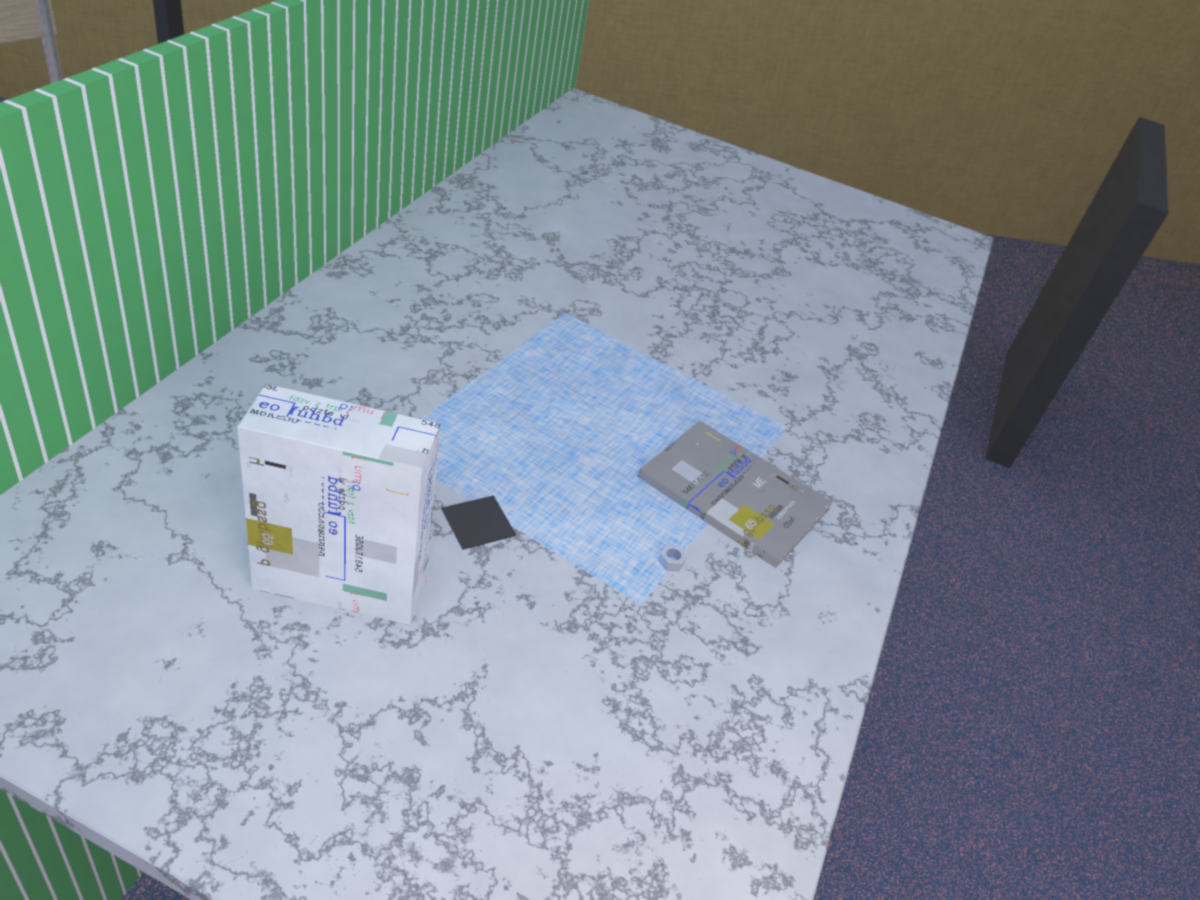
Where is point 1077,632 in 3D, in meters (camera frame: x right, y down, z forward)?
(1.154, 0.441, 2.399)

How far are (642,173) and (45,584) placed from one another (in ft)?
3.938

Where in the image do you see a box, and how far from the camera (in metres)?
[338,502], 0.868 metres

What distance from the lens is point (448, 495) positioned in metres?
1.105

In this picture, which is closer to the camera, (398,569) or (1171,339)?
(398,569)

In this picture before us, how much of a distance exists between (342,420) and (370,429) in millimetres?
26

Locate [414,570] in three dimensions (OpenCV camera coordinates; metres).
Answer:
(-0.171, 0.111, 0.916)

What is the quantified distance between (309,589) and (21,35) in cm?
196.1

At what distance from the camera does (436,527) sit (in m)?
1.067

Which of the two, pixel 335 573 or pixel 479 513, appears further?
pixel 479 513

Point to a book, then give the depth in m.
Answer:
(736, 492), 1.173 m

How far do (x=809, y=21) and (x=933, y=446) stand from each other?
247.6 cm

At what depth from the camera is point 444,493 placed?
1106mm

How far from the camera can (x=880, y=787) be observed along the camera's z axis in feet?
6.514

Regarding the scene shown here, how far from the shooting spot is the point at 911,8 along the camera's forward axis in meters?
3.317

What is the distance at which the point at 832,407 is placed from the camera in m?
1.352

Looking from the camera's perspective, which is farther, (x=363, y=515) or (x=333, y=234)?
(x=333, y=234)

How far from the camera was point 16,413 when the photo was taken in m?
0.974

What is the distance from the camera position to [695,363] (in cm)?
137.2
